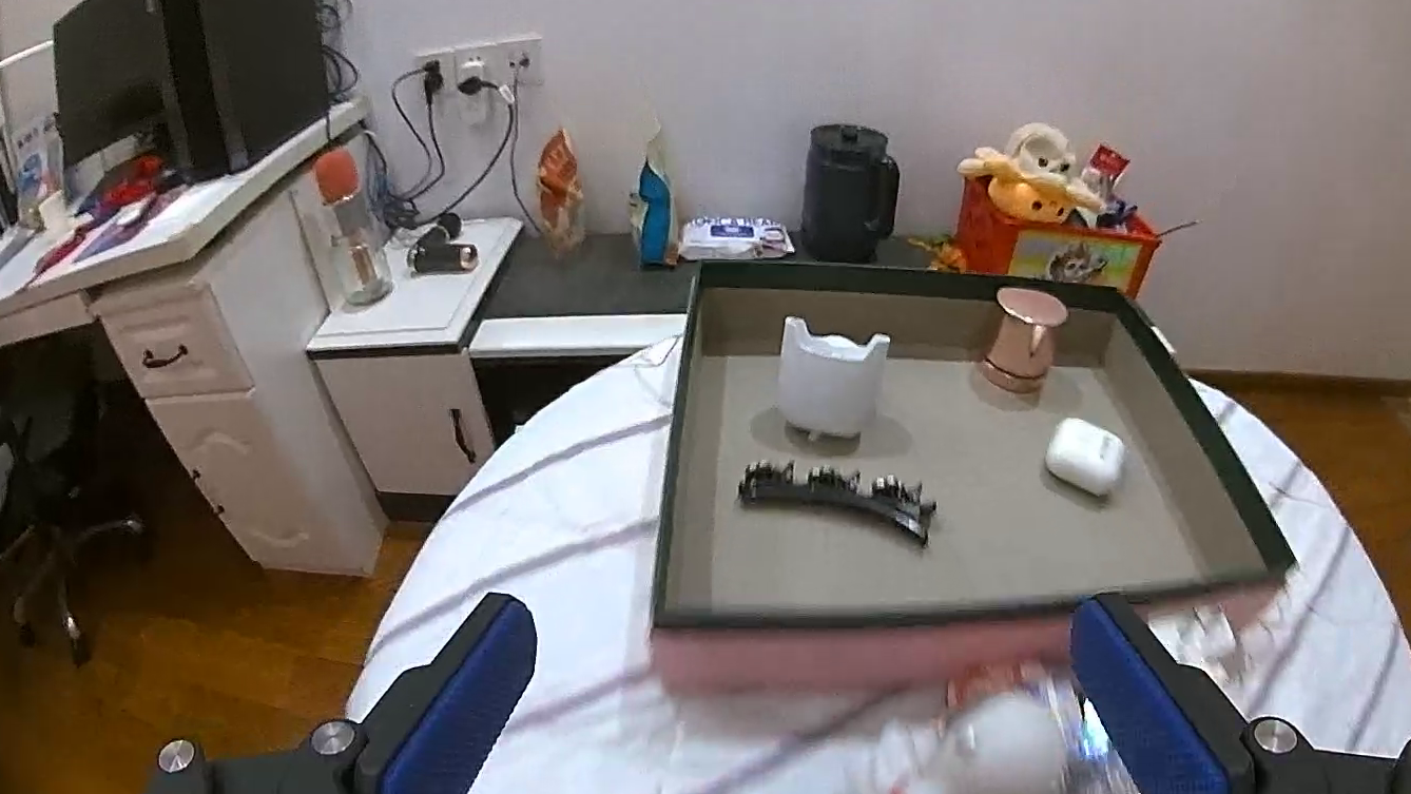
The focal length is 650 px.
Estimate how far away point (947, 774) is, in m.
0.174
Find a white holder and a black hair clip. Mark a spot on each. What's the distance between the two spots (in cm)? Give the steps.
White holder: pixel (832, 380), depth: about 32.1 cm
Black hair clip: pixel (837, 496), depth: about 30.2 cm
Difference across the image: about 5.5 cm
Depth difference = 32.1 - 30.2 = 1.9 cm
Straight-line distance = sqrt(difference across the image^2 + depth difference^2) = sqrt(5.5^2 + 1.9^2) = 5.8 cm
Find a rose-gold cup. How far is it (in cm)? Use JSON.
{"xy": [1027, 337], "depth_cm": 36.4}
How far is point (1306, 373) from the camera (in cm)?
160.3
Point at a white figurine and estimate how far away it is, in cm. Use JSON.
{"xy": [972, 773], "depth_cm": 16.9}
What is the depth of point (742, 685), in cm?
23.6
